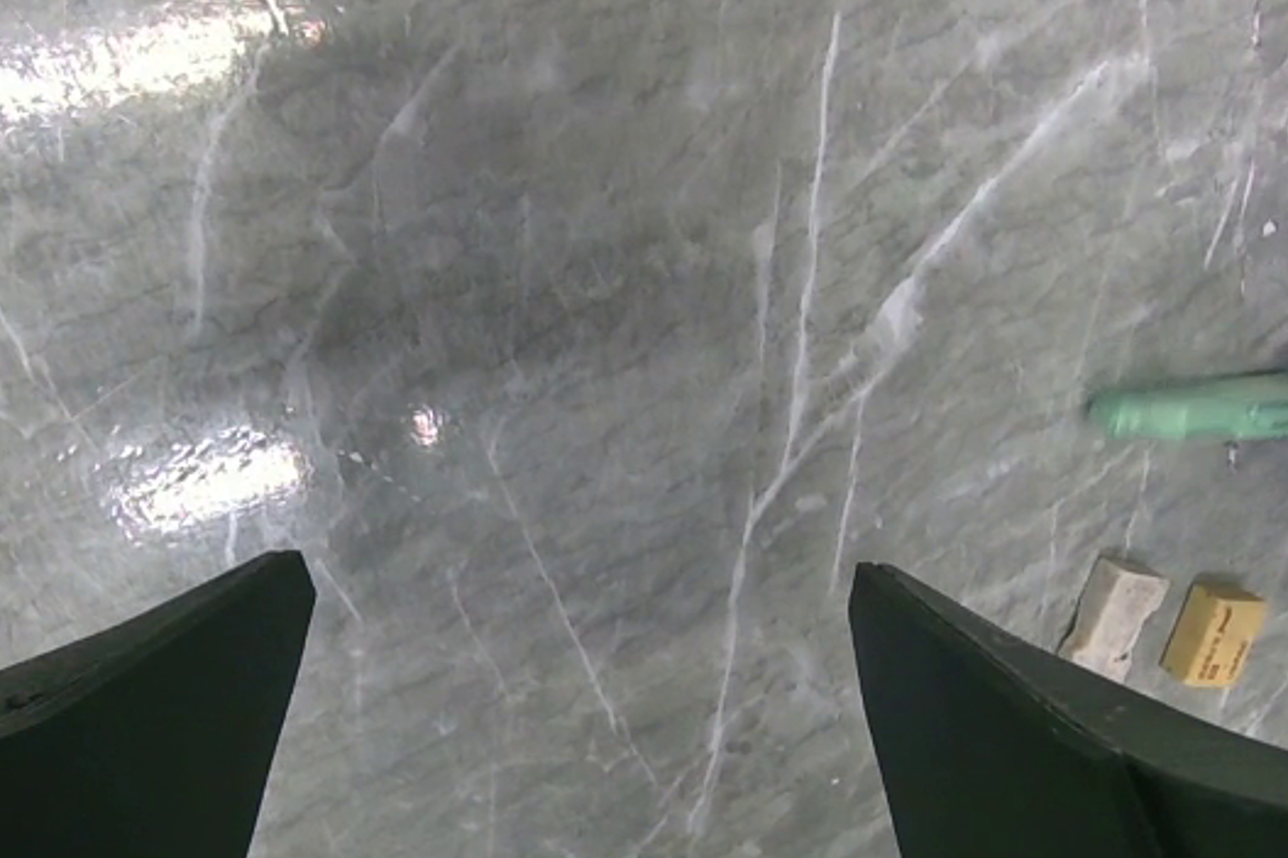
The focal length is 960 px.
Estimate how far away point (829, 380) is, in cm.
25.2
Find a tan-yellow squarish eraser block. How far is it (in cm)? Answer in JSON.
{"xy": [1213, 636], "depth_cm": 30.9}
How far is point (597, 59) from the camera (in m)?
0.209
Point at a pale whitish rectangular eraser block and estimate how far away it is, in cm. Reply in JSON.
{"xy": [1120, 595], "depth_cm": 29.3}
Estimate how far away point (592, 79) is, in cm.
21.0
